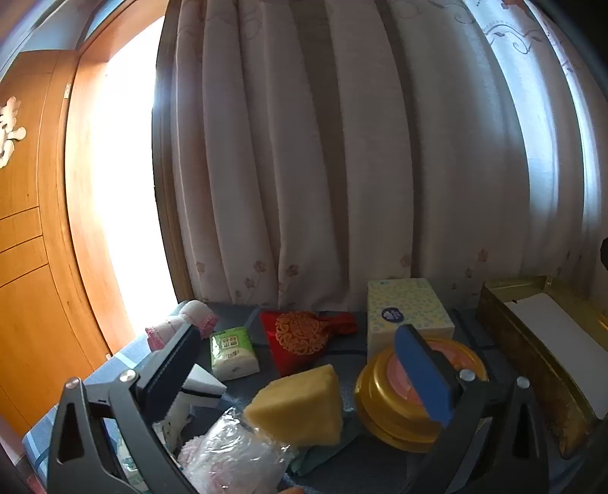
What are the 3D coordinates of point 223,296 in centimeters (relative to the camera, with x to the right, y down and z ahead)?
(-13.0, 6.2, 38.8)

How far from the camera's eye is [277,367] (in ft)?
0.763

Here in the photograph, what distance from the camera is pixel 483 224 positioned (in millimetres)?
253

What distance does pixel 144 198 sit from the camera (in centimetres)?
71.3

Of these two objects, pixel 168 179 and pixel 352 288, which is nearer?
pixel 352 288

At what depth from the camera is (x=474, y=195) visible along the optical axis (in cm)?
24.3

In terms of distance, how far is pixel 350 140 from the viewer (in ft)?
0.848

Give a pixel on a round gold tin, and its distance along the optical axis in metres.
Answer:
(399, 395), 0.128 metres

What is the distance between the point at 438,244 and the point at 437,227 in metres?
0.026

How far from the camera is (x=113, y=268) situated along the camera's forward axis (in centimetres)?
91.6

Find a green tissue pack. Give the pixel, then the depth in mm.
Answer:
(234, 352), 231 mm

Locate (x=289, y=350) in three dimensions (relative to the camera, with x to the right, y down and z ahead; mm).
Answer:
(-9, 96, 235)

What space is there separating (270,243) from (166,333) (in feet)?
0.641

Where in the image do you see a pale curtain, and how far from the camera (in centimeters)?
[323,171], 28.0 centimeters

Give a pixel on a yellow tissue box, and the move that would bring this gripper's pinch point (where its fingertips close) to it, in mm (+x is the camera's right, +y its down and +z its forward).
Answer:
[409,310], offset (121, 20, 99)

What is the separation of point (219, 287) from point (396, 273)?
287 mm

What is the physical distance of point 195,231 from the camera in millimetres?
338

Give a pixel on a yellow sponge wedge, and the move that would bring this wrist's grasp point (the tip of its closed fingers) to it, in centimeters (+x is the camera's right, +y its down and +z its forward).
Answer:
(300, 407), offset (0.2, 5.0, -1.6)

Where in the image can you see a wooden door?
(27, 247)

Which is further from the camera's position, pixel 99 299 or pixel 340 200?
pixel 99 299

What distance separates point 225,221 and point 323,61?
27.1 centimetres

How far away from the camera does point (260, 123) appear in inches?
11.11

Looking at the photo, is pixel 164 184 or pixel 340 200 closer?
pixel 340 200
